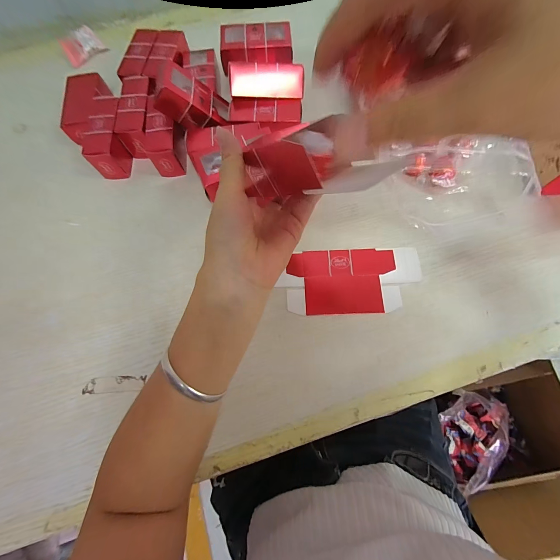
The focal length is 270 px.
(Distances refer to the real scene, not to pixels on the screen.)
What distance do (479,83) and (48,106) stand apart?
58.5cm

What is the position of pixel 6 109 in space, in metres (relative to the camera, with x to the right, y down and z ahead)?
(-0.417, -0.259, 0.408)

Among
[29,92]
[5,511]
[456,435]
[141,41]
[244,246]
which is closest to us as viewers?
[244,246]

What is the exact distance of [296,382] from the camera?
0.944 ft

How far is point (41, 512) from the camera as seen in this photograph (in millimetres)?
259

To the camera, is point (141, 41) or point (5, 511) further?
point (141, 41)

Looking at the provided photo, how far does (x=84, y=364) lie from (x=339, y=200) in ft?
1.174

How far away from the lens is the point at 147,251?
1.119ft

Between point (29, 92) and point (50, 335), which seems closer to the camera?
point (50, 335)

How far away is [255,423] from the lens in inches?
10.73

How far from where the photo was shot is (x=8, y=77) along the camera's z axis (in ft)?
1.377

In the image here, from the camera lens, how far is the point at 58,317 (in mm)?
312

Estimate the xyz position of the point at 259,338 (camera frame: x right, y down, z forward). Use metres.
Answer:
(-0.022, 0.064, 0.295)

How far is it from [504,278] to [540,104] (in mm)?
296

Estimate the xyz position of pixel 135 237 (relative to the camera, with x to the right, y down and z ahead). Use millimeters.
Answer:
(-185, -54, 341)

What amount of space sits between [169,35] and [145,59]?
0.054 meters

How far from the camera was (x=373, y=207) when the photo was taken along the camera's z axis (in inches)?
13.24

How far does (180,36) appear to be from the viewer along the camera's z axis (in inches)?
15.02

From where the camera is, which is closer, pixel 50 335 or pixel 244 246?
pixel 244 246

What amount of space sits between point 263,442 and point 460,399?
492 millimetres

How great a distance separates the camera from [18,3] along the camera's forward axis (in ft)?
1.344

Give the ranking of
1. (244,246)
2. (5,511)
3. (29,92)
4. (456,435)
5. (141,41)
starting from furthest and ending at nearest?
1. (456,435)
2. (29,92)
3. (141,41)
4. (5,511)
5. (244,246)

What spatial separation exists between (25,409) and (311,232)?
372 millimetres
